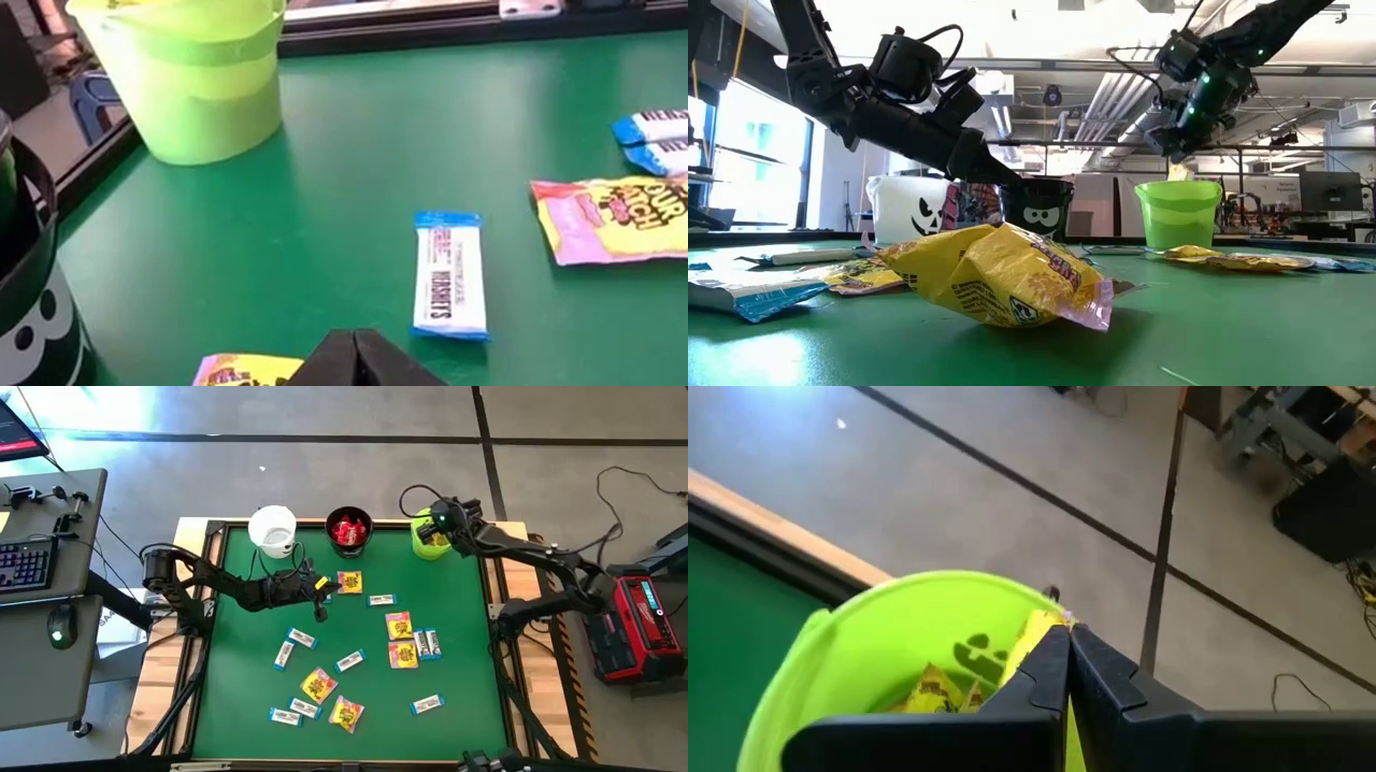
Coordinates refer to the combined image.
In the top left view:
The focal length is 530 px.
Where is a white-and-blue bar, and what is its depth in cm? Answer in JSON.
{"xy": [449, 272], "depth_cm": 24.5}
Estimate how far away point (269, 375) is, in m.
0.214
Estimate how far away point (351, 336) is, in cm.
10.2
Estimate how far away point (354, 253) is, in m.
0.282
